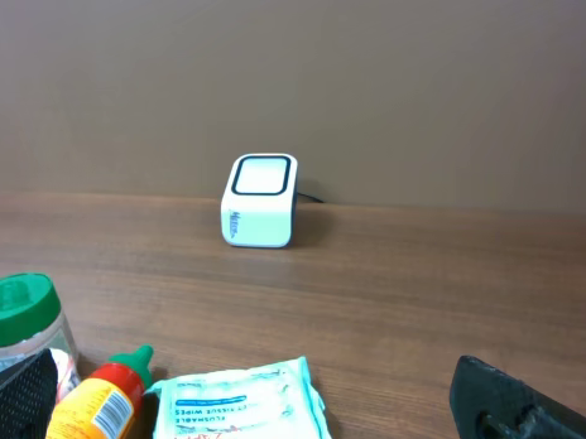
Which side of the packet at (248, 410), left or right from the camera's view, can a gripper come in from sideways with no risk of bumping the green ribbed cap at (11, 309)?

right

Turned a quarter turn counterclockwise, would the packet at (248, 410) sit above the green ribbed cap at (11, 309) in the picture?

yes

